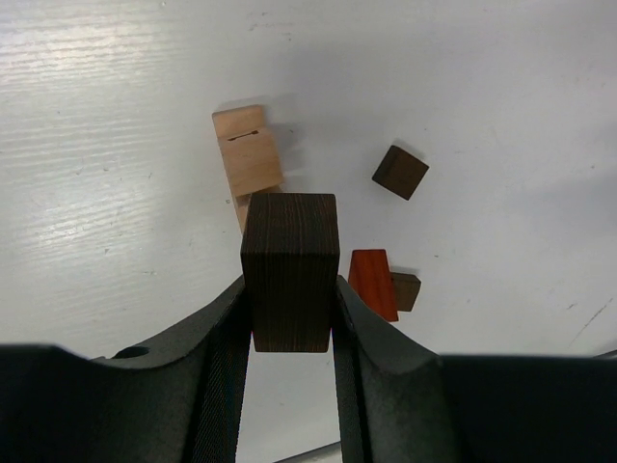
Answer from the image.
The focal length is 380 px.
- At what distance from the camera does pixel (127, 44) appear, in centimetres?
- ~21.2 cm
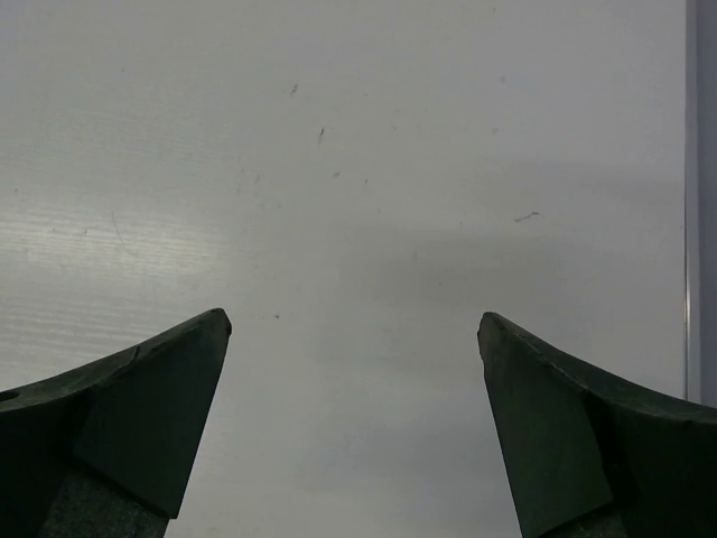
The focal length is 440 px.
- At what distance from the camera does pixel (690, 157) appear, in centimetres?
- ~32.2 cm
